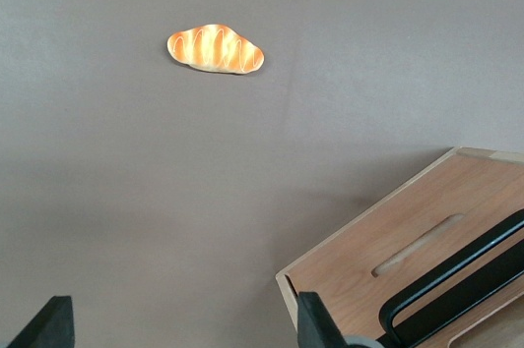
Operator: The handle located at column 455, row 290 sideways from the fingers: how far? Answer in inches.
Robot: 8.6 in right
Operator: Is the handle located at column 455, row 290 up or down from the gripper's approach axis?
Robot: down
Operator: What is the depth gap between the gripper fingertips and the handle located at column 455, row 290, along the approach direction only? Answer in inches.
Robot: 5.6 in
